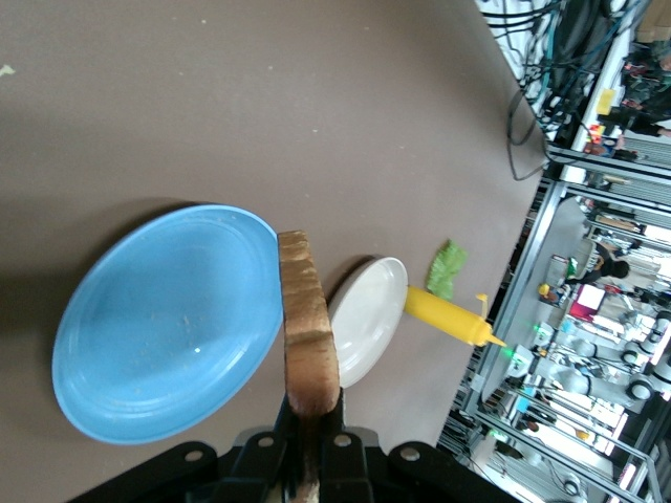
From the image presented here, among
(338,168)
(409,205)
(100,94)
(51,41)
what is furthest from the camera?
(409,205)

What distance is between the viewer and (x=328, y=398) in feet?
0.419

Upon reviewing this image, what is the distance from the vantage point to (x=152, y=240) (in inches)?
11.10

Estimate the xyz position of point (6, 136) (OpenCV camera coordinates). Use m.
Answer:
(-0.172, -0.062, 0.209)

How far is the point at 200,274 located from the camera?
333 millimetres

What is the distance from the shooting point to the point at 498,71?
730 millimetres

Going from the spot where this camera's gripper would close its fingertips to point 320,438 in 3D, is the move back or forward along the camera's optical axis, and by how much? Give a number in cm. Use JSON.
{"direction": "back", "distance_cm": 4.1}

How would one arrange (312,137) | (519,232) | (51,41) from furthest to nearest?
(519,232), (312,137), (51,41)

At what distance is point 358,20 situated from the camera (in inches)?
15.32

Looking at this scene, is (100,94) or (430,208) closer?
(100,94)

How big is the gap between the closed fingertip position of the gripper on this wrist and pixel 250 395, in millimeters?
324

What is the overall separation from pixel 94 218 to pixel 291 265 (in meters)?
0.166

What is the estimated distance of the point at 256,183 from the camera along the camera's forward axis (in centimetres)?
35.9

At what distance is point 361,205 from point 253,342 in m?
0.215

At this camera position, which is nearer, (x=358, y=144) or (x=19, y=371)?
(x=19, y=371)

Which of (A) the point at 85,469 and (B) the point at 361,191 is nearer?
(A) the point at 85,469

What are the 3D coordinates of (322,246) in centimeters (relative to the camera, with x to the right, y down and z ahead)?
(-1.9, -1.1, 47.6)

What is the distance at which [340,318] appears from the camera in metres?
0.564

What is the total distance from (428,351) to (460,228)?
0.333 m

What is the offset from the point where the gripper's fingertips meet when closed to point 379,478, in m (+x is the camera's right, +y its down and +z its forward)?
(0.021, -0.003, -0.056)

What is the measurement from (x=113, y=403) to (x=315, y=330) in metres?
0.250

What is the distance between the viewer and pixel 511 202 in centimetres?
117.5

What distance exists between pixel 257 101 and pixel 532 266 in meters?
2.142

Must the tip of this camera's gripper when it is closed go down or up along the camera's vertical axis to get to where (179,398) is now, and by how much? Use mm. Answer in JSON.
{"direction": "down", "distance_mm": 63}

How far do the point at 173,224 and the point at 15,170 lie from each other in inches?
3.74

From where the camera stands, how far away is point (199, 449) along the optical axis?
4.41 inches

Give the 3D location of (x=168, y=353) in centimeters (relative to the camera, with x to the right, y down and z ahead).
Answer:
(-14.0, 8.0, 33.3)
